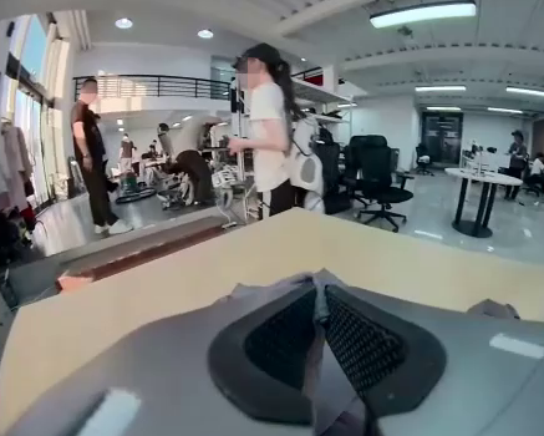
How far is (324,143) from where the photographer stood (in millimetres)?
1879

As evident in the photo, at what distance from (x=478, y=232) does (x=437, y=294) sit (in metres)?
2.446

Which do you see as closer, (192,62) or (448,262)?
(448,262)

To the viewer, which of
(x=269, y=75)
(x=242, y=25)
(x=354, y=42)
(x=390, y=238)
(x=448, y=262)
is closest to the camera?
(x=448, y=262)

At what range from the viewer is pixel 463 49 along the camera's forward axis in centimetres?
130.1

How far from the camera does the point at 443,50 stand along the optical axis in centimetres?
156.5

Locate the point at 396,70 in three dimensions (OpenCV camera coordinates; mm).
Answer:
(2604, -3273, 2785)

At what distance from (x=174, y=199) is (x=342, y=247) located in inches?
106.08

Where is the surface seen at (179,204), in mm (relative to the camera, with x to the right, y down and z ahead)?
(-1314, -163, 2661)

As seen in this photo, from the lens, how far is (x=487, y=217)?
1.467 meters

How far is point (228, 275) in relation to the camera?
1.424 ft

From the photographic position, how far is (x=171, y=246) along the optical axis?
1.863 m

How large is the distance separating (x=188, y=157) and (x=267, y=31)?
205.2cm

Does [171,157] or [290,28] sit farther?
[171,157]

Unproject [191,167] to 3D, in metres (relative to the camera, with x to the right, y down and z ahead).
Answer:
(-1.035, -0.608, 2.319)

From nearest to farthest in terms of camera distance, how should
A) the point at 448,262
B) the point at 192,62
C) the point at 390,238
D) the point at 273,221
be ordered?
the point at 448,262, the point at 390,238, the point at 273,221, the point at 192,62

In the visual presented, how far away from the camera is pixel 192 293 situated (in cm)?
38.6

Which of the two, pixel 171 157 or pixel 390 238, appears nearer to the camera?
pixel 390 238

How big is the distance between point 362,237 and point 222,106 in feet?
28.328

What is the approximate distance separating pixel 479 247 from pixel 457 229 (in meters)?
0.443

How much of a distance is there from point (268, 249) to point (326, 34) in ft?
11.132

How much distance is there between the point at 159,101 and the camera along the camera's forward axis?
230.44 inches

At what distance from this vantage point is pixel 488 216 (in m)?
1.451
